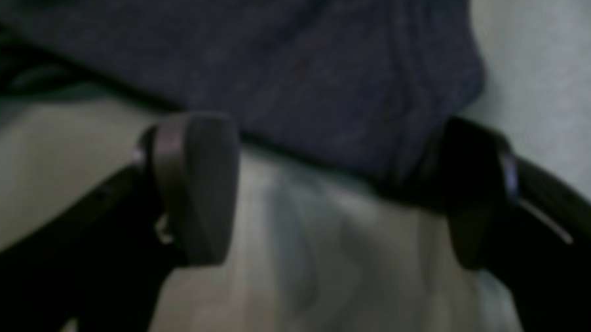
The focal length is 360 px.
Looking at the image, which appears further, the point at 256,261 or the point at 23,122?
the point at 23,122

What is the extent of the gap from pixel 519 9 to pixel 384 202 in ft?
0.273

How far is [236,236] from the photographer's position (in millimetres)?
144

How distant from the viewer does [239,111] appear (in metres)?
0.127

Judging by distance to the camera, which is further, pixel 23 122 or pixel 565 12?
pixel 23 122

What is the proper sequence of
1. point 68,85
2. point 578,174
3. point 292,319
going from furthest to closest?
point 68,85 > point 292,319 > point 578,174

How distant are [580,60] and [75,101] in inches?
8.20

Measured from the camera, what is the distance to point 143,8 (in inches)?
5.65

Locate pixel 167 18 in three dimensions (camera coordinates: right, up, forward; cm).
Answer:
(-4.6, 5.5, 13.9)

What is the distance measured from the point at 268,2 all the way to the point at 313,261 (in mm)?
94

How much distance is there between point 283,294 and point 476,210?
83mm

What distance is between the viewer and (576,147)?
0.108m

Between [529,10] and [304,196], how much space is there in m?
0.104

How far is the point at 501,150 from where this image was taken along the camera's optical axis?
0.070 meters

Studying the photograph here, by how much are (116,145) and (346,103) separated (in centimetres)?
10.6

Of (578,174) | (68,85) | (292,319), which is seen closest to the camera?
(578,174)

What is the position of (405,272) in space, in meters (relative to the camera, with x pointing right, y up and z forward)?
(0.039, -0.038, 0.123)

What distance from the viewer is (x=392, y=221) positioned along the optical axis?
126 mm

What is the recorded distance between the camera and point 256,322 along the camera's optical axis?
138 mm

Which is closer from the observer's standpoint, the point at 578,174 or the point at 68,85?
the point at 578,174

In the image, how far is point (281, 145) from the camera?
13.8cm

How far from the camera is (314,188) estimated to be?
13.7 centimetres

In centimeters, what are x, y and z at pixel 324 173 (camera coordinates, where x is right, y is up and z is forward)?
(1.2, -0.3, 13.6)
